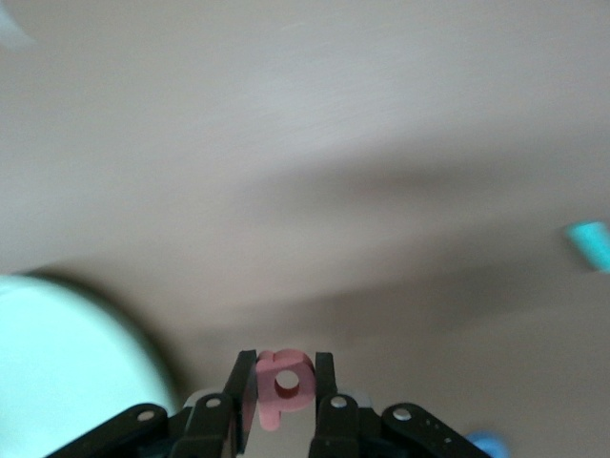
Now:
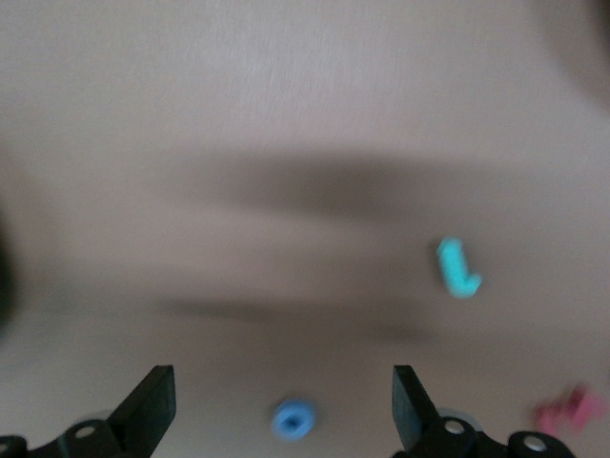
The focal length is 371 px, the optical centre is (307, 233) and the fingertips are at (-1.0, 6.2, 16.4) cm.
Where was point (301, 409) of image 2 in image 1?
[492, 443]
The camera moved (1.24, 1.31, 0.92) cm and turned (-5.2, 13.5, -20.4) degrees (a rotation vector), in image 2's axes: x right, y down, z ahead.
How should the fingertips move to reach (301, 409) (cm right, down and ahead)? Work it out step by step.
In image 1: (492, 443)
Lens distortion: small
With the camera's turn undone = (492, 443) rotated by (5.2, -13.5, 20.4) degrees = (320, 421)
Parallax in x = 320 - 301 = 19 px
Pixels from centre = 320 - 307 = 13 px
Depth = (focal length * move right - pixels from centre * move ahead) / parallax = (371 * 1.24 - 13 * 0.92) / 19 = (460.04 - 11.96) / 19 = 448.08 / 19 = 23.6 cm
Right of the camera = (x - centre x) * depth / focal length = (301 - 307) * 23.6 / 371 = -0.4 cm
Down from the camera = (y - centre y) * depth / focal length = (409 - 233) * 23.6 / 371 = 11.2 cm
From the fingertips = (right, down, depth) - fingertips = (-0.4, 11.2, 23.6) - (-1.0, 6.2, 16.4) = (0.6, 5.0, 7.2) cm
Between the fingers? no
